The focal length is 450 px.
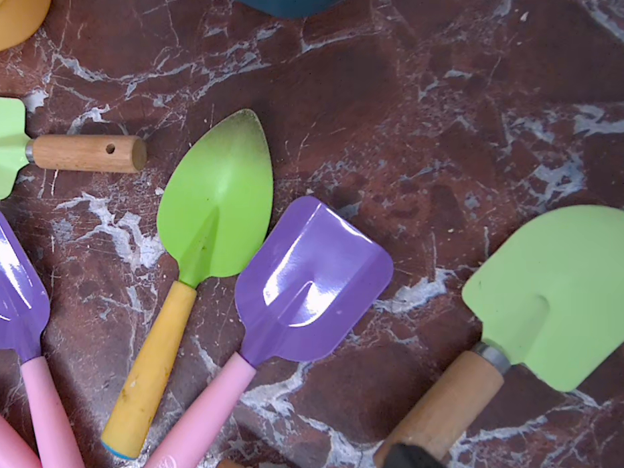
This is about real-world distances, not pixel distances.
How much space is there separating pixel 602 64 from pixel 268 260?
222mm

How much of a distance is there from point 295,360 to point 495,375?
0.105 metres

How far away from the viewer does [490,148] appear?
318mm

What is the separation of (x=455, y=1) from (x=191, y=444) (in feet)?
0.998

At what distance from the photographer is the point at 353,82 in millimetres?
312

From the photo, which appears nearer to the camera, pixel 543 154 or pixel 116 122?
pixel 116 122

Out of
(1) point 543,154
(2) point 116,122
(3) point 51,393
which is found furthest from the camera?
(1) point 543,154

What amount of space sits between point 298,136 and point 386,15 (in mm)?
92

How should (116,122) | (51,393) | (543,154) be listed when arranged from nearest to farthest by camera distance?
(51,393)
(116,122)
(543,154)

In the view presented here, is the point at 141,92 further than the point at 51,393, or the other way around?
the point at 141,92

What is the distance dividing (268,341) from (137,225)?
0.112m

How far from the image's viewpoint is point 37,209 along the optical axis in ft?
0.939

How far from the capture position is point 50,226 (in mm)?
287

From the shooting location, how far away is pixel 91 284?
0.288 meters

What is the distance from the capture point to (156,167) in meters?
0.297

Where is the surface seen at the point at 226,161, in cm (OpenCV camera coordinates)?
(-5.5, -4.4, 29.0)

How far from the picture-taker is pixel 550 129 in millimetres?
322

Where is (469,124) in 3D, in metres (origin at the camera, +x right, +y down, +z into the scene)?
(0.090, -0.064, 0.318)

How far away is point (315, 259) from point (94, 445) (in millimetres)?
188

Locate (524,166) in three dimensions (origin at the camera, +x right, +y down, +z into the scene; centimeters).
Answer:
(11.8, -3.9, 32.0)

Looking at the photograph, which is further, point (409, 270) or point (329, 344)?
point (409, 270)

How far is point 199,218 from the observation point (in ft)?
0.968

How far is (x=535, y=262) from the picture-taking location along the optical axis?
0.314 metres
